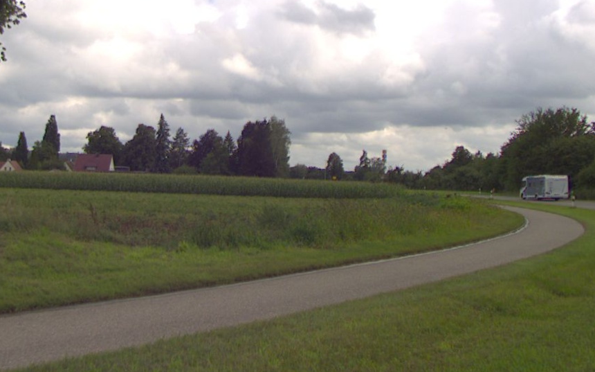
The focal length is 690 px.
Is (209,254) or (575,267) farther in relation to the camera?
(575,267)

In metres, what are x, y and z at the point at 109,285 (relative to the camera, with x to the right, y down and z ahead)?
(-2.79, 1.43, 9.96)

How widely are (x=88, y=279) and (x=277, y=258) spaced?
5042mm

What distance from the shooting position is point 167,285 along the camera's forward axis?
10570 millimetres

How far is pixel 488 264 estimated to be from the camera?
14.7 meters

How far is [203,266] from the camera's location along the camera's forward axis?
485 inches

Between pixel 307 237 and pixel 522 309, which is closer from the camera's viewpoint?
pixel 522 309

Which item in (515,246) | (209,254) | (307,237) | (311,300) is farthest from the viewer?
(515,246)

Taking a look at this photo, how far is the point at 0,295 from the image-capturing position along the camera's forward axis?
841 centimetres

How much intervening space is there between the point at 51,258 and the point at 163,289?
1988 millimetres

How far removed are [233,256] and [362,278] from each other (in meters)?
2.71

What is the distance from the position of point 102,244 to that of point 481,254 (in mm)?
9537

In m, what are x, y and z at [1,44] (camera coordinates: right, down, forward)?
(-5.55, -2.58, 12.17)

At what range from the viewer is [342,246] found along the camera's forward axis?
1751 cm

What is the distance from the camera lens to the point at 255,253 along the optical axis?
48.4 ft

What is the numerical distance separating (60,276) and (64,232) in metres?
3.35

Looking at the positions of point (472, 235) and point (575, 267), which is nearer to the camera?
point (575, 267)

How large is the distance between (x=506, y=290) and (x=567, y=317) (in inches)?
87.3

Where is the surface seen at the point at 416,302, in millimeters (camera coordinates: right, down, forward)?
(1569, 1537, 9988)

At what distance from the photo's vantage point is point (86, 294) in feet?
30.5

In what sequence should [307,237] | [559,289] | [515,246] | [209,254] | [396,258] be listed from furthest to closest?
1. [515,246]
2. [307,237]
3. [396,258]
4. [209,254]
5. [559,289]

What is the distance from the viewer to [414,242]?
1987 centimetres

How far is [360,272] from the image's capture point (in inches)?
530
